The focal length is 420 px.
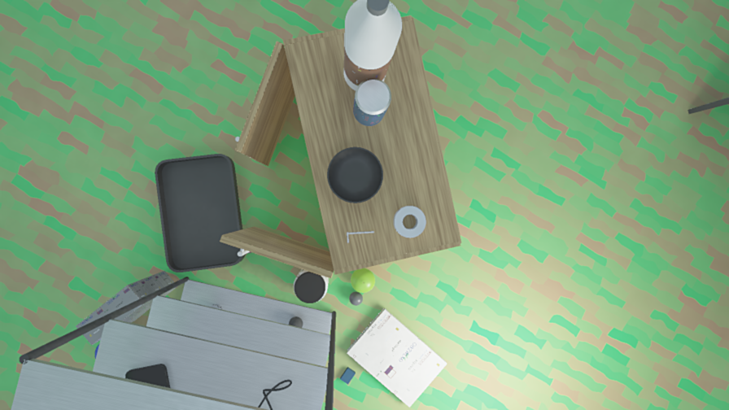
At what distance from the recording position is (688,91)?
1261 millimetres

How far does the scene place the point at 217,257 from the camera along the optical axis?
3.868 feet

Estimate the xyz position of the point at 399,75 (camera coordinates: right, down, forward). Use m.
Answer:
(0.074, -0.273, 0.879)

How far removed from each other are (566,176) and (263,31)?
97.9cm

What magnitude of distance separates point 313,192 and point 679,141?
110.9 centimetres

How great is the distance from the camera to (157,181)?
113.9cm

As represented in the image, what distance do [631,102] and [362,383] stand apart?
3.776 feet

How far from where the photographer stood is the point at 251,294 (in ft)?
3.872

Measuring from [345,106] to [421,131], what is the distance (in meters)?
0.169

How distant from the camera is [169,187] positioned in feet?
3.839

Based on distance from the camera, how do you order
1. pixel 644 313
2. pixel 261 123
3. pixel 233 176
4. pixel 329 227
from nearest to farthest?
pixel 329 227 → pixel 261 123 → pixel 233 176 → pixel 644 313

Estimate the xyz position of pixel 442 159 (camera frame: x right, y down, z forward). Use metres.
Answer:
(0.165, -0.097, 0.885)

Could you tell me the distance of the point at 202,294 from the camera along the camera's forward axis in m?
1.172

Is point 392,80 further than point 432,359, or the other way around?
point 432,359

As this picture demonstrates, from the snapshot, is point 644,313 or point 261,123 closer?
point 261,123

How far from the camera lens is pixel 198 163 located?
3.854ft

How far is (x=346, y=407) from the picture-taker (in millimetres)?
1205

